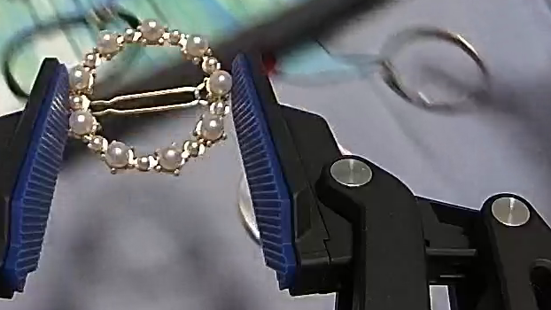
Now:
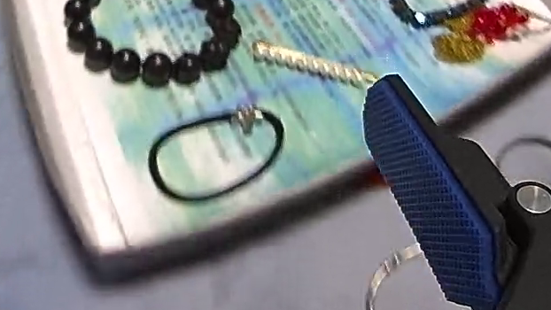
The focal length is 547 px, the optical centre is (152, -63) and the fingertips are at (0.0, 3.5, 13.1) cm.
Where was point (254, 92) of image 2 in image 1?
out of view
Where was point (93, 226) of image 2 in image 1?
out of view
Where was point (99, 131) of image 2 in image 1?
out of view
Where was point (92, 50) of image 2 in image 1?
out of view
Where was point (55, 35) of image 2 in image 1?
out of view
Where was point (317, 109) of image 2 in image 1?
[178, 5]
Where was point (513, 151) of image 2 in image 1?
[404, 45]
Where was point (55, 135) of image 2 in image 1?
out of view
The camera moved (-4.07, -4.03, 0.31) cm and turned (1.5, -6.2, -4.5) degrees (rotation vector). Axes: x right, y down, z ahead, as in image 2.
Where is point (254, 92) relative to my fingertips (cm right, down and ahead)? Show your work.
In image 1: out of view, so can't triangulate
Depth ≈ 24.4 cm
Right of the camera ≈ 4.7 cm
Down from the camera ≈ 7.2 cm
Offset = (right, down, depth) - fingertips = (4.7, 7.2, 24.4) - (0.0, 3.5, 13.1) = (4.7, 3.7, 11.3) cm
If I closed now, would that point be between the fingertips? no
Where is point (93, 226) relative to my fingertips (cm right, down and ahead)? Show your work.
In image 1: out of view, so can't triangulate
Depth ≈ 19.1 cm
Right of the camera ≈ -2.3 cm
Down from the camera ≈ 11.3 cm
Offset = (right, down, depth) - fingertips = (-2.3, 11.3, 19.1) - (0.0, 3.5, 13.1) = (-2.3, 7.8, 6.0) cm
If I closed now, would that point be between the fingertips? no
